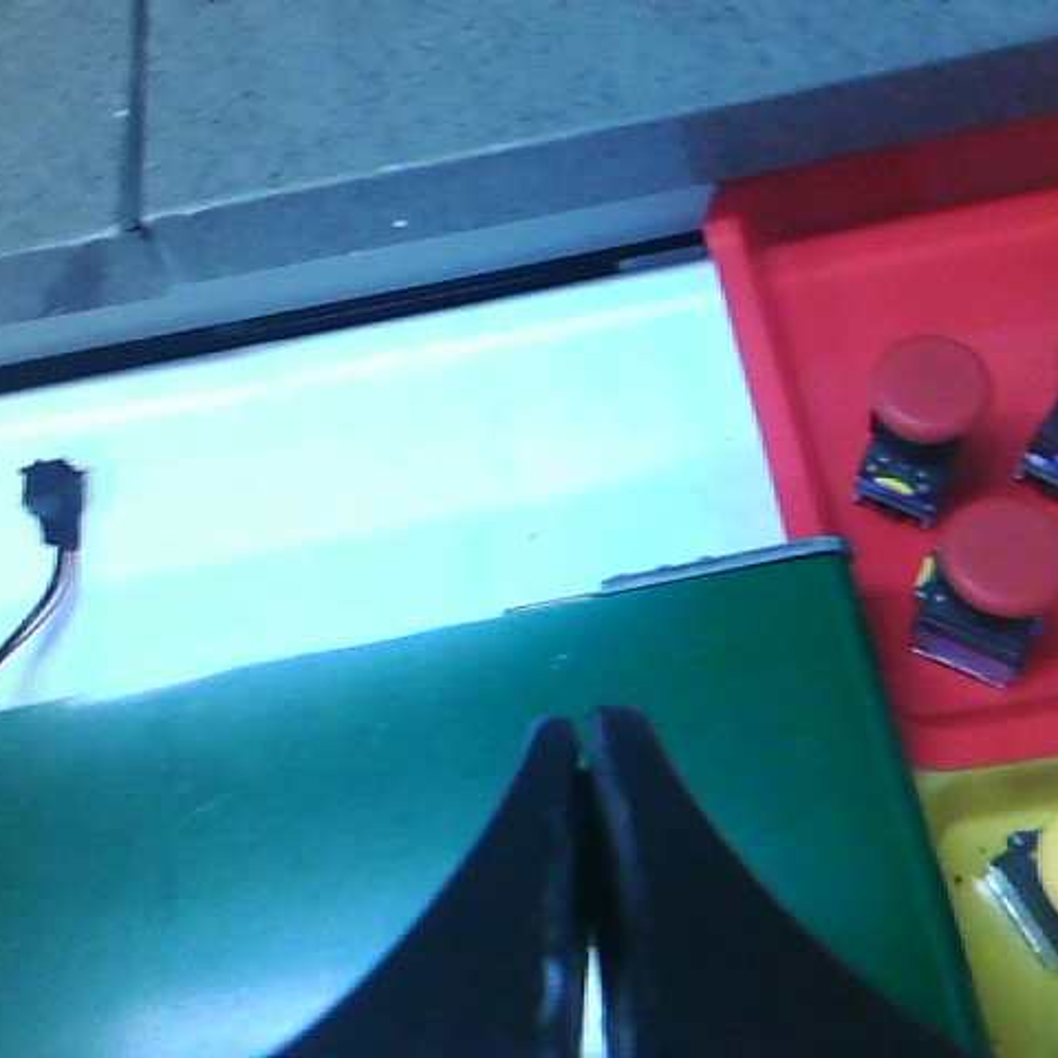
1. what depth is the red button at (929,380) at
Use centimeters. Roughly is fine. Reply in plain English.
The camera sees the red button at (929,380) at a depth of 35 cm.
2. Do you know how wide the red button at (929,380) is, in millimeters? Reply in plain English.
The width across the red button at (929,380) works out to 36 mm.
